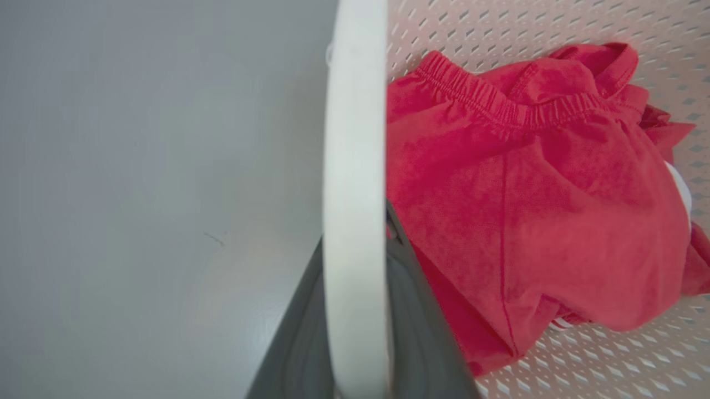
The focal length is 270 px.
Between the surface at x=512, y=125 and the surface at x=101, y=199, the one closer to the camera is the surface at x=512, y=125.
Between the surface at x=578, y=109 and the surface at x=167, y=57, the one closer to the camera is the surface at x=578, y=109.
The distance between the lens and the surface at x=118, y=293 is 16.7 centimeters.
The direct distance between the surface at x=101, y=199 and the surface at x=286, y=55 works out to 15.3 centimeters.
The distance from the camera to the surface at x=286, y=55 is 18.1 centimeters.
